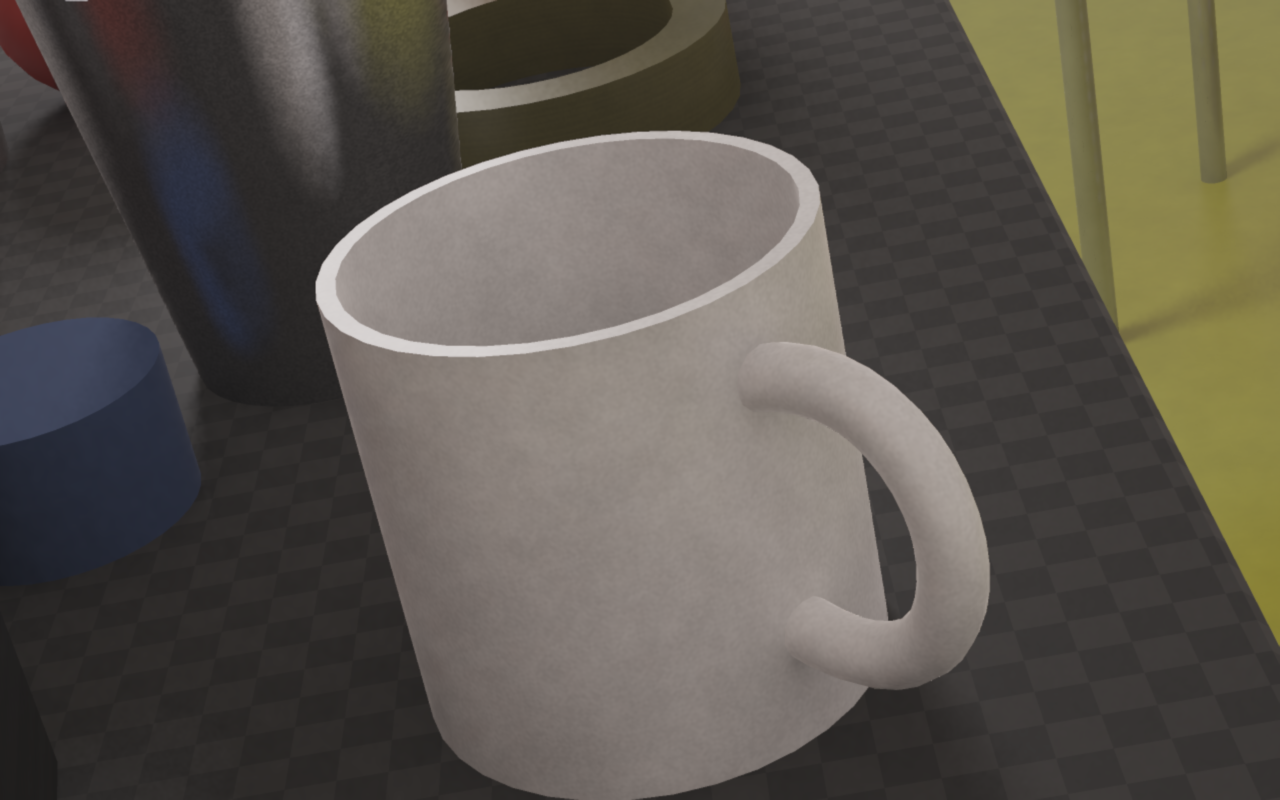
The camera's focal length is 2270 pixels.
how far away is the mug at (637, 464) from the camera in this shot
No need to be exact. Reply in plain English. 13 inches or so.
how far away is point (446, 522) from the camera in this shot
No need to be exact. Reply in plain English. 13 inches or so.
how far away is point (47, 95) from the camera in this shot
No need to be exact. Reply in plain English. 28 inches or so.
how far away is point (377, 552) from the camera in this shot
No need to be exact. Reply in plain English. 17 inches or so.
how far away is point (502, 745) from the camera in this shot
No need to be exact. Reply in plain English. 14 inches or so.
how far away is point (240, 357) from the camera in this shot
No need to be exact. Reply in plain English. 19 inches or so.
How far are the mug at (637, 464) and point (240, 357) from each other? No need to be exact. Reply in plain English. 7 inches or so.
